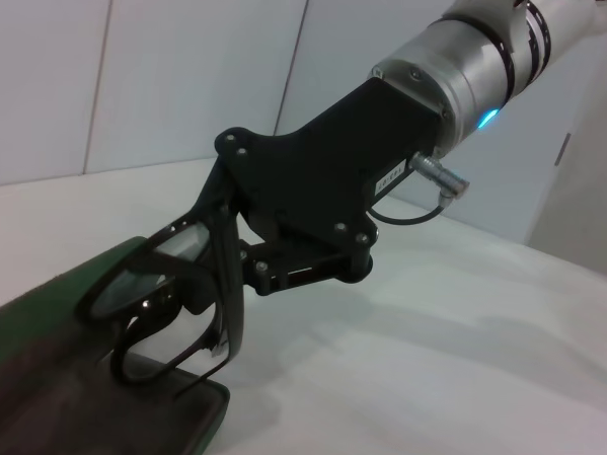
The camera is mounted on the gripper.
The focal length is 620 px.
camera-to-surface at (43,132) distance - 20.7 inches
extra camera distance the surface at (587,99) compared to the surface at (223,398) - 18.3 inches
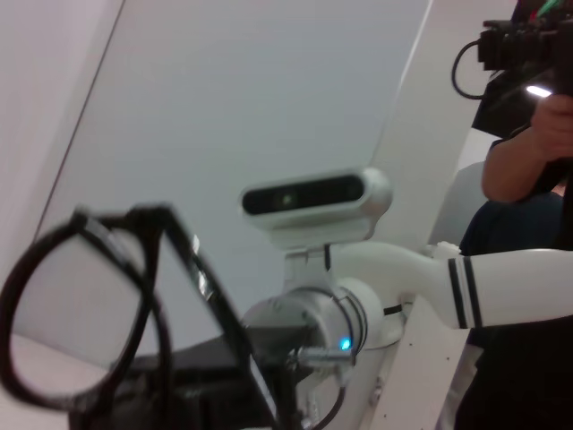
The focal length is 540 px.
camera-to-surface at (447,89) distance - 67.5 inches
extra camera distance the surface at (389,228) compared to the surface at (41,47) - 44.0 inches
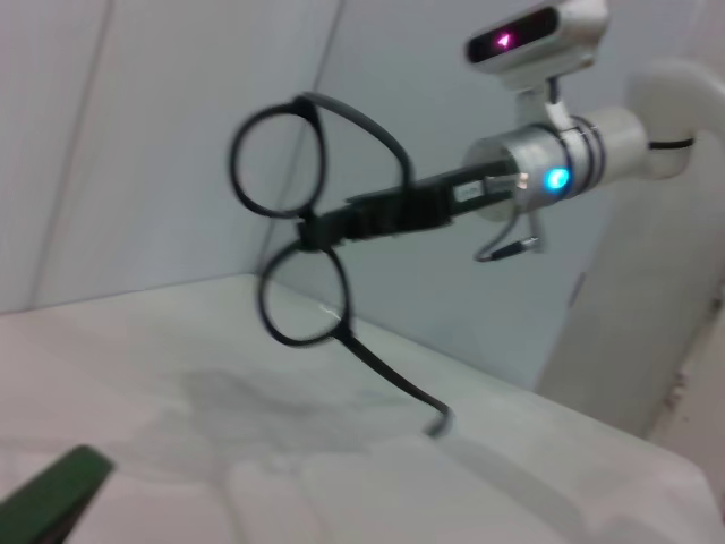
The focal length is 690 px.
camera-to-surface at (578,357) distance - 65.5 inches
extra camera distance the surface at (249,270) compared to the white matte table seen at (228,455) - 18.0 inches
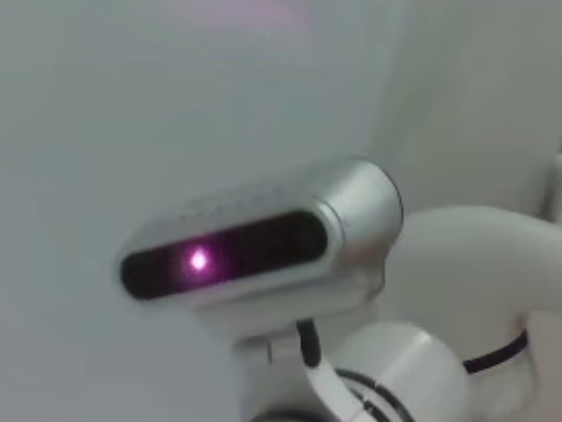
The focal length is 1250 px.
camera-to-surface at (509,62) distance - 68.9 inches
